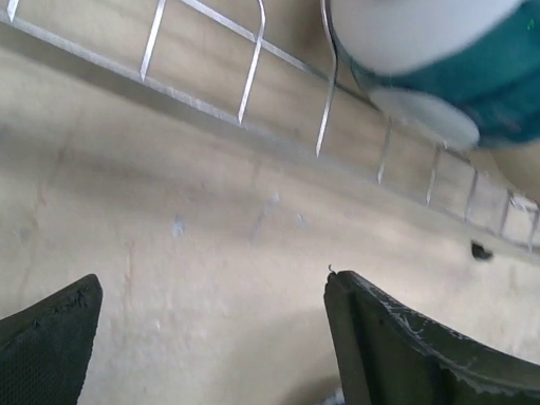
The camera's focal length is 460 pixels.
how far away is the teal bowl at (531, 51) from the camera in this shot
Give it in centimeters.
Somewhere near 13.1 centimeters.
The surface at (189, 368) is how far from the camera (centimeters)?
About 21.1 centimeters.
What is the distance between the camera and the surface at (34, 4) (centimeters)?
I'd estimate 15.7 centimeters.
